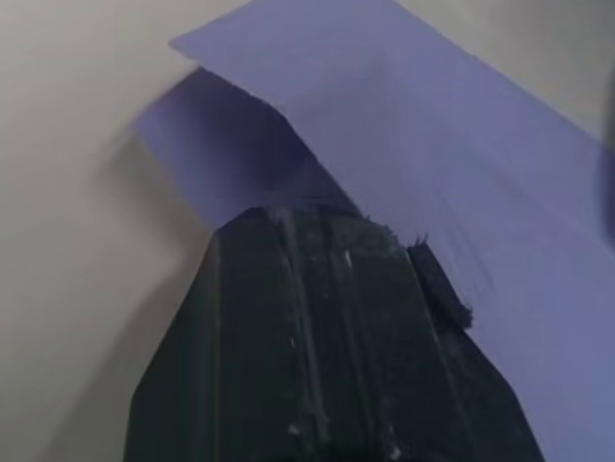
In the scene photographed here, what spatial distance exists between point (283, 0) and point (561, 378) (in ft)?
0.243

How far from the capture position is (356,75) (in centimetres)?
12.1

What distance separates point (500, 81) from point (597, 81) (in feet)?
0.079

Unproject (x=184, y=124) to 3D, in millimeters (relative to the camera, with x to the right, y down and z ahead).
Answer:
(-18, -16, 108)

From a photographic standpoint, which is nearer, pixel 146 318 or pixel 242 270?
pixel 242 270

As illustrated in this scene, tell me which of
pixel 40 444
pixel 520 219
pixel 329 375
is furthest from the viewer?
pixel 520 219

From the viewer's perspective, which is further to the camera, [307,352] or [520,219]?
[520,219]

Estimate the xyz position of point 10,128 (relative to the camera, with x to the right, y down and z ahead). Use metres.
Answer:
(-0.044, -0.015, 0.104)

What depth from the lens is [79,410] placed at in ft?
0.293

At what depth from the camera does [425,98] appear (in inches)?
5.05

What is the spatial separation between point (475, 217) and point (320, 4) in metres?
0.046

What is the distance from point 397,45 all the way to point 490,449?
0.088 meters

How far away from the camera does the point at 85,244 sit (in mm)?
99

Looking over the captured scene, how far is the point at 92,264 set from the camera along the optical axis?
0.098 m

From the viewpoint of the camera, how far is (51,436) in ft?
0.286

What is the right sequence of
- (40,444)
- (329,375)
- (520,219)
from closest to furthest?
(329,375) → (40,444) → (520,219)

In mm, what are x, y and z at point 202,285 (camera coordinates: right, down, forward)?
(-10, 5, 71)

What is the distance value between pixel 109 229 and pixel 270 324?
0.144 feet

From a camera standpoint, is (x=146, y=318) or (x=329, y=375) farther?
(x=146, y=318)

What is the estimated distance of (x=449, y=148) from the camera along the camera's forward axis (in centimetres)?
12.4

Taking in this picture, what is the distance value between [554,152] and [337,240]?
2.66 inches

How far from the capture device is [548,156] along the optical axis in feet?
0.423

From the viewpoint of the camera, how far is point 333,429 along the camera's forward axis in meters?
0.059
